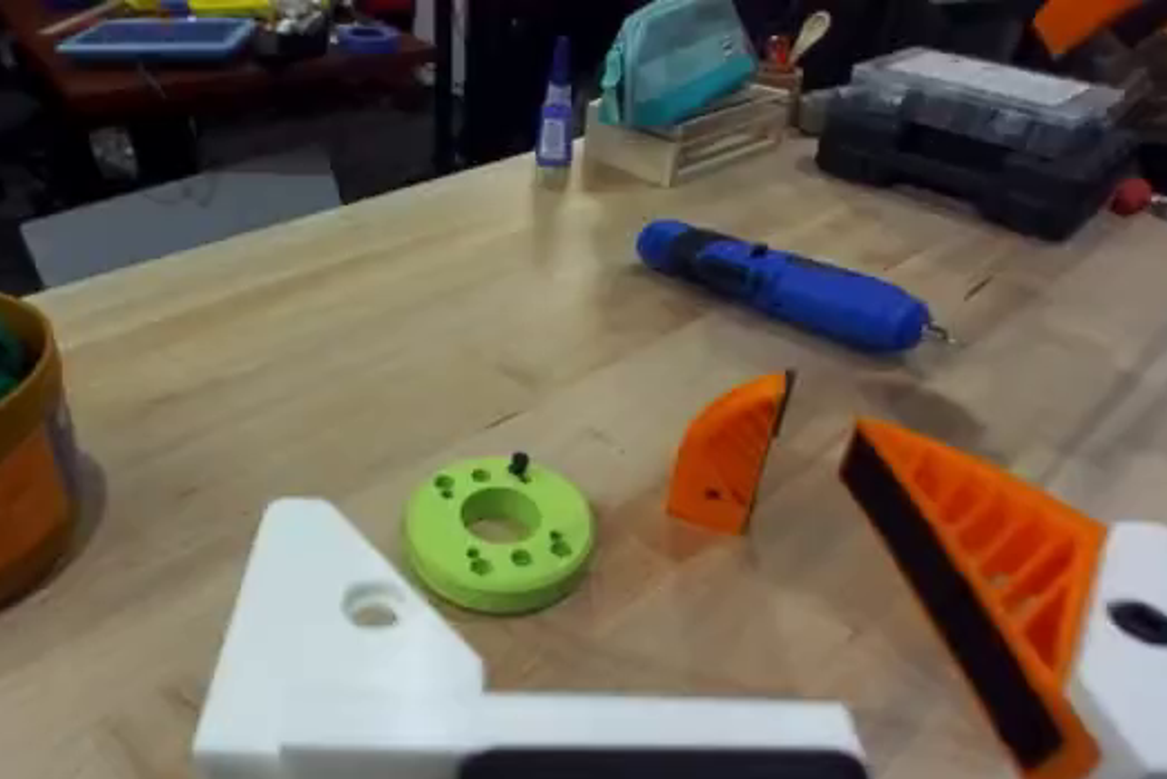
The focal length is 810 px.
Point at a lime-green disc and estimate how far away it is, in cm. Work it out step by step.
Pixel: (494, 576)
Edge pixels: (407, 535), (592, 535)
Apparent size = 592 − 407 = 185 px
True size ≈ 8.5 cm
Distance from the camera = focal length × true size ÷ apparent size = 810 × 8.5 ÷ 185 = 37.2 cm
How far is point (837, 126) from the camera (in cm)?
78.7
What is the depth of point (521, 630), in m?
0.355
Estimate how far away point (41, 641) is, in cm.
34.4
